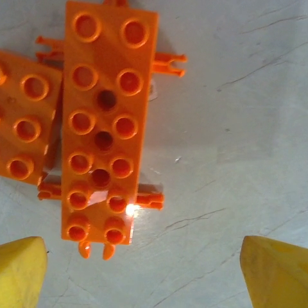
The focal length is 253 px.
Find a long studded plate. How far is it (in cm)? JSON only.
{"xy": [105, 122], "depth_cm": 9.5}
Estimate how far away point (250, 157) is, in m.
0.123
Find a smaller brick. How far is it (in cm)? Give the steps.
Position in the image: (10, 112)
Endpoints: (5, 177), (19, 56)
Span in pixels = sqrt((19 - 5)^2 + (177 - 56)^2) = 122 px
True span ≈ 4.7 cm
Distance = focal length * true span / span in pixels = 253 * 4.7 / 122 = 9.7 cm
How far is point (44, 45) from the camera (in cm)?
10.4
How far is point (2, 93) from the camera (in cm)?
9.1
